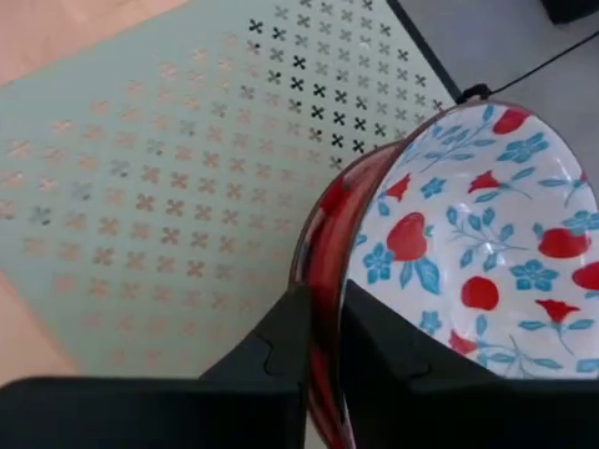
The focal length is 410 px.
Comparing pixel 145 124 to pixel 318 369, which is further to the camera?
pixel 145 124

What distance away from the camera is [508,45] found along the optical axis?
5.783 ft

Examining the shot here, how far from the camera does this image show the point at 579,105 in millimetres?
1867

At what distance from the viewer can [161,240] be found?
0.15 meters

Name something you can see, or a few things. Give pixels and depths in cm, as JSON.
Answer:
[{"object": "mini bowl", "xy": [477, 237], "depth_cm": 16.0}]

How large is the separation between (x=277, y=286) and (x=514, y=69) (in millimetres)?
1956

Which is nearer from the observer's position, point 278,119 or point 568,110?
point 278,119

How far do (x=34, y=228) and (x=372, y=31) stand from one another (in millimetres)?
179

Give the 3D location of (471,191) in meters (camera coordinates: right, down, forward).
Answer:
(0.064, -0.012, 0.154)

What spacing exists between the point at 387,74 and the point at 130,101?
12.5cm

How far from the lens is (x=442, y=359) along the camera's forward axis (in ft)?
0.21

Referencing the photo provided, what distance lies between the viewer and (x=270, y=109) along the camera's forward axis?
0.18m

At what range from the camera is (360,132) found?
194mm

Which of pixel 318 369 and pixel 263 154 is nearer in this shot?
pixel 318 369

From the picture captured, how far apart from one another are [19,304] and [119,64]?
174mm

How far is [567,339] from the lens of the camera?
150 mm

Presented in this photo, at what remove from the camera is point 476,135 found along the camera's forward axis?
134 millimetres

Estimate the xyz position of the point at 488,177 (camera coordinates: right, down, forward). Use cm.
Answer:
(6.9, -1.7, 15.1)
